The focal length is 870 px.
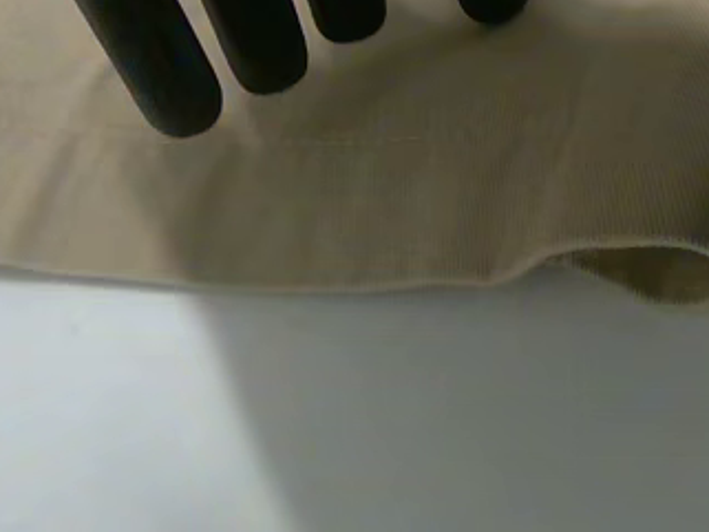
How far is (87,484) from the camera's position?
0.145 meters

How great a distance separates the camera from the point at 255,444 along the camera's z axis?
140 mm

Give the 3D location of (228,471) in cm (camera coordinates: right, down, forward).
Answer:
(-1.9, 3.1, 13.9)

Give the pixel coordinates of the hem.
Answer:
(411, 188)

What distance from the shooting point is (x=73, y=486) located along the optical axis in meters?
0.146

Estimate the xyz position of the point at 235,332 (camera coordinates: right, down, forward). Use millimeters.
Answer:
(-20, 11, 150)

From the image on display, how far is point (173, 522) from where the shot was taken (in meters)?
0.138

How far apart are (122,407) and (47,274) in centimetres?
3.3

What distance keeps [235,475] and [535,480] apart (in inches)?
1.81

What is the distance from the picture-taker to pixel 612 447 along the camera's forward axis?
0.406ft

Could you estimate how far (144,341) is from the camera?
0.154 meters

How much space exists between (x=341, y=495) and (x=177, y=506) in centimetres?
2.6

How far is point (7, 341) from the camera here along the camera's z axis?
0.162 metres

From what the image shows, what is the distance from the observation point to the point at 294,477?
0.444 ft
